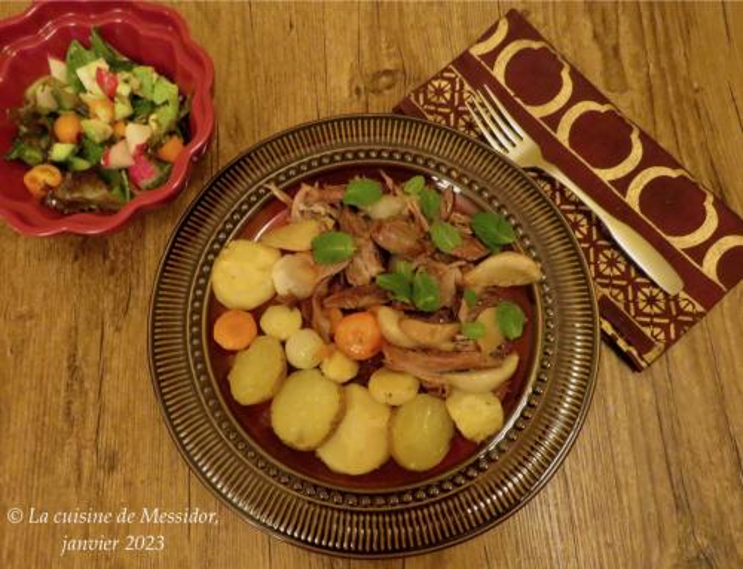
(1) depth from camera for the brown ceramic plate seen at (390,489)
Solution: ~53 centimetres
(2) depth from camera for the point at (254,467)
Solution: ~53 centimetres
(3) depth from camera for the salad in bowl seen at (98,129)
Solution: ~57 centimetres
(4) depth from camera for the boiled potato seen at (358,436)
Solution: ~53 centimetres
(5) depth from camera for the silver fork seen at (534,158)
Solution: ~59 centimetres
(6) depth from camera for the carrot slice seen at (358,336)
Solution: ~54 centimetres
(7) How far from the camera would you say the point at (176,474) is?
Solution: ~56 centimetres
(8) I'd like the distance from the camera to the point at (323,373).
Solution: ~54 centimetres
